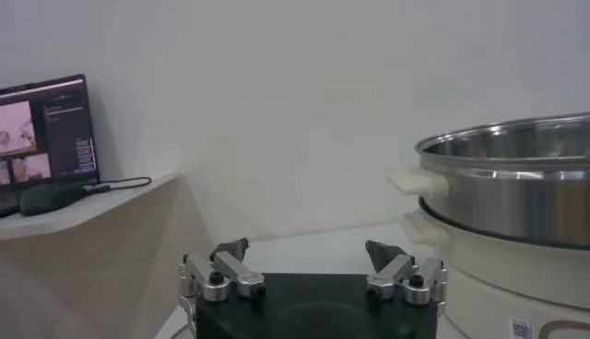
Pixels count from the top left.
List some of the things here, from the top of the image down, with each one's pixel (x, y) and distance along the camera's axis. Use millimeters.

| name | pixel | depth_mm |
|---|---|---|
| black laptop | [46, 135] | 720 |
| stainless steel steamer pot | [527, 180] | 245 |
| black computer mouse | [43, 198] | 475 |
| white electric cooker | [506, 205] | 263 |

